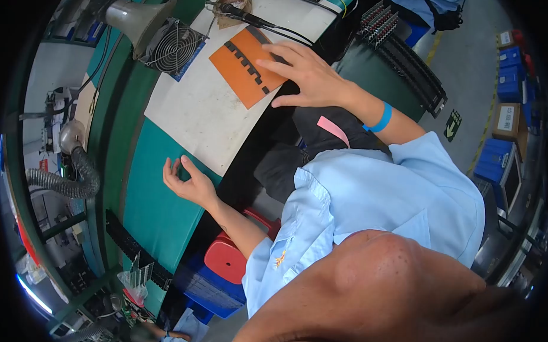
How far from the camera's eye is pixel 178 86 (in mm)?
378

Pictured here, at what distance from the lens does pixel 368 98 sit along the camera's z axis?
0.915ft

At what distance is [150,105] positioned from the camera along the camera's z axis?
15.74 inches

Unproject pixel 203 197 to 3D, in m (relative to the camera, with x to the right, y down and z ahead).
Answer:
(-0.153, 0.059, 0.376)

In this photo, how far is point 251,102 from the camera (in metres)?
0.358

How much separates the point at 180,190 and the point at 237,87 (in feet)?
0.833

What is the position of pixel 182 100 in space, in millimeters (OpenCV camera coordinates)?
(-225, -173, 383)

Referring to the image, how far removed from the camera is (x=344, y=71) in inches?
21.42

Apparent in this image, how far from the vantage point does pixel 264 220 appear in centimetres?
112.2

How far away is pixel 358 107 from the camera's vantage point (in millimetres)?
288

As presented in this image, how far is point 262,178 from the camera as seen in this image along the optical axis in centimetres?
63.3

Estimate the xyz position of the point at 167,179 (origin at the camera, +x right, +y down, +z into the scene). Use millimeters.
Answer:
(-234, 19, 352)

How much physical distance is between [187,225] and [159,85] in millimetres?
402

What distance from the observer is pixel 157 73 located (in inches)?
14.84
